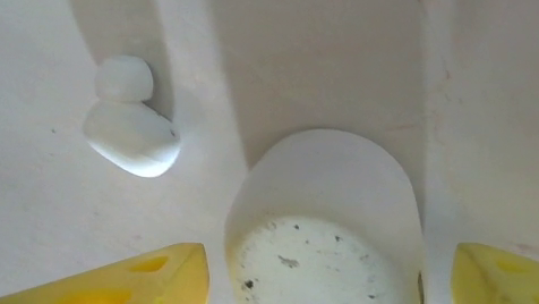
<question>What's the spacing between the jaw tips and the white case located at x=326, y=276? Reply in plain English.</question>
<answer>The separation between the fingertips and the white case located at x=326, y=276 measures 1.6 cm.</answer>
